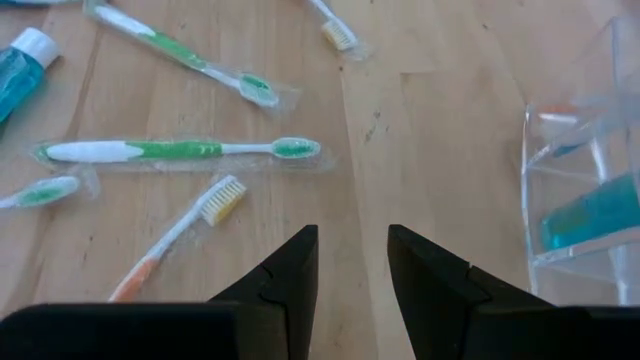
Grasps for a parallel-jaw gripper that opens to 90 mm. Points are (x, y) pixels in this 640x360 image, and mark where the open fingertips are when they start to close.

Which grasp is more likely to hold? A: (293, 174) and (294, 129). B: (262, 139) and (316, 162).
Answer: A

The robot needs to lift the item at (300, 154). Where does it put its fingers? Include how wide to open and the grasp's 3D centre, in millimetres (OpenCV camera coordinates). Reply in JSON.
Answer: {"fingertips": [[282, 174], [288, 128]], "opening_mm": 35, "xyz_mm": [-24, -21, 218]}

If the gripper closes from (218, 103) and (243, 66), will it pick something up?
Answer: No

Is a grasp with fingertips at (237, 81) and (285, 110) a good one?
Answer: No

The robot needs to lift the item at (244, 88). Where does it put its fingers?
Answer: [[248, 115], [266, 76]]

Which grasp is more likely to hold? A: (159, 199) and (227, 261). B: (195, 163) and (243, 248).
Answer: B

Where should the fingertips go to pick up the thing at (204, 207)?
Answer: [[201, 183], [229, 230]]

